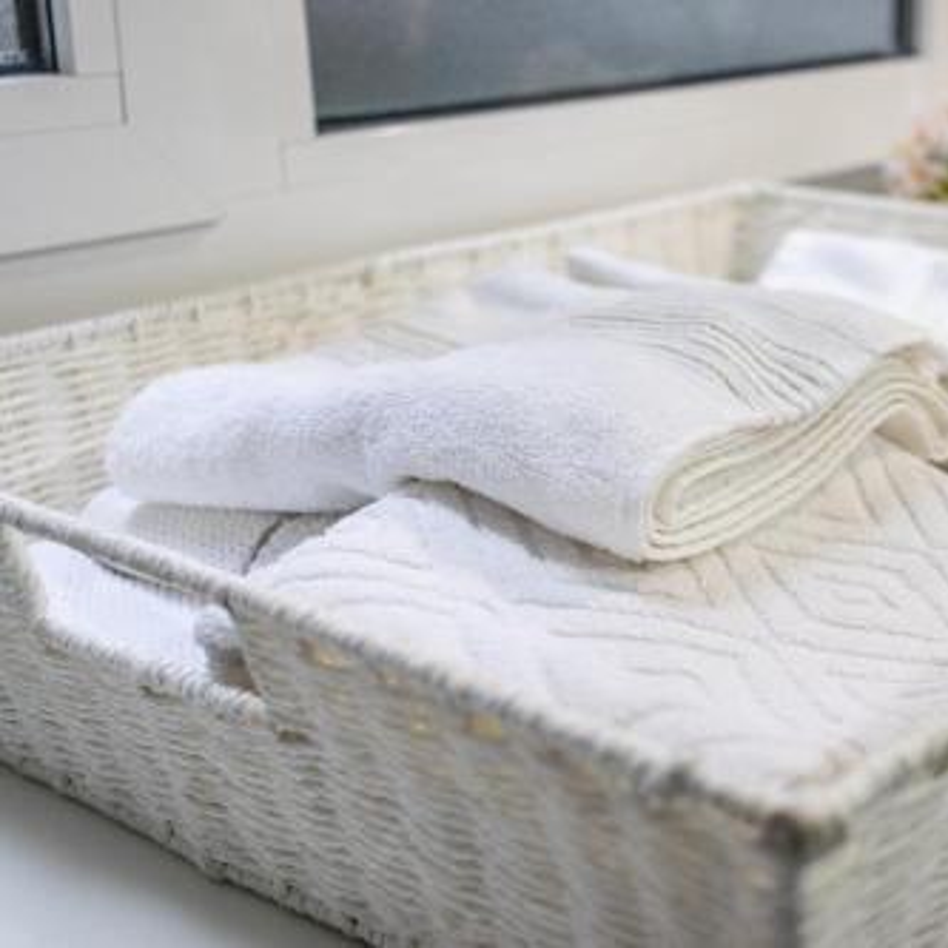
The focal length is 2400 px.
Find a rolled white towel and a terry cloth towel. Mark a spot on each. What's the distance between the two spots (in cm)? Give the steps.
Rolled white towel: at (562, 419), depth ≈ 83.9 cm
Terry cloth towel: at (721, 619), depth ≈ 82.0 cm
Gap in the image plane ≈ 8.8 cm
Depth gap = 83.9 − 82.0 = 1.9 cm
Total distance = √(gap in the image plane² + depth gap²) = √(8.8² + 1.9²) = 9.0 cm
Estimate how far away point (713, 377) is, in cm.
88.2
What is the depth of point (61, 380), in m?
1.030
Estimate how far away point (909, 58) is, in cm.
160.4
